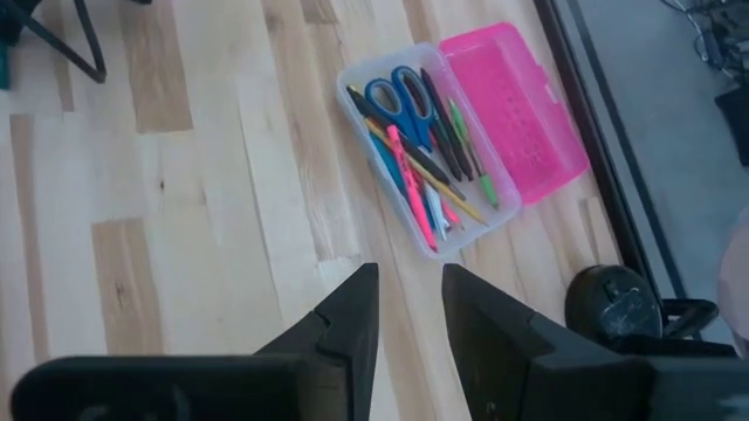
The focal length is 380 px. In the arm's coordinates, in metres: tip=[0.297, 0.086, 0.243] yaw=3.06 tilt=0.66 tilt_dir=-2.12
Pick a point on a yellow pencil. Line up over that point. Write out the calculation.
Yellow pencil: pixel (469, 209)
Spot straight below the gripper: (292, 291)
Error right in the picture: about 0.182 m
Error up in the picture: about 0.087 m
Picture right, in the arm's axes = (cos(yaw), sin(yaw)) = (cos(3.06), sin(3.06)) = (-0.997, 0.082)
Picture up, in the arm's axes = (-sin(yaw), cos(yaw)) = (-0.082, -0.997)
Move = error right * picture right + error up * picture up = 0.182 * (-0.997, 0.082) + 0.087 * (-0.082, -0.997) = (-0.189, -0.072) m
New position = tip + move = (0.297, 0.086) + (-0.189, -0.072) = (0.108, 0.014) m
Length of the move = sqrt((-0.189)^2 + (-0.072)^2) = 0.202 m
Already lined up (within 0.02 m)? 0.202 >= 0.02, so no
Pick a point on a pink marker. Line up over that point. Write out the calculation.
Pink marker: pixel (412, 187)
Spot straight below the gripper: (292, 291)
Error right in the picture: about 0.115 m
Error up in the picture: about 0.106 m
Picture right, in the arm's axes = (cos(yaw), sin(yaw)) = (cos(3.06), sin(3.06)) = (-0.997, 0.082)
Picture up, in the arm's axes = (-sin(yaw), cos(yaw)) = (-0.082, -0.997)
Move = error right * picture right + error up * picture up = 0.115 * (-0.997, 0.082) + 0.106 * (-0.082, -0.997) = (-0.123, -0.096) m
New position = tip + move = (0.297, 0.086) + (-0.123, -0.096) = (0.174, -0.010) m
Length of the move = sqrt((-0.123)^2 + (-0.096)^2) = 0.156 m
Already lined up (within 0.02 m)? 0.156 >= 0.02, so no
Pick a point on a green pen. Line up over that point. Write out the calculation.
Green pen: pixel (487, 186)
Spot straight below the gripper: (292, 291)
Error right in the picture: about 0.212 m
Error up in the picture: about 0.120 m
Picture right, in the arm's axes = (cos(yaw), sin(yaw)) = (cos(3.06), sin(3.06)) = (-0.997, 0.082)
Picture up, in the arm's axes = (-sin(yaw), cos(yaw)) = (-0.082, -0.997)
Move = error right * picture right + error up * picture up = 0.212 * (-0.997, 0.082) + 0.120 * (-0.082, -0.997) = (-0.221, -0.102) m
New position = tip + move = (0.297, 0.086) + (-0.221, -0.102) = (0.076, -0.016) m
Length of the move = sqrt((-0.221)^2 + (-0.102)^2) = 0.243 m
Already lined up (within 0.02 m)? 0.243 >= 0.02, so no
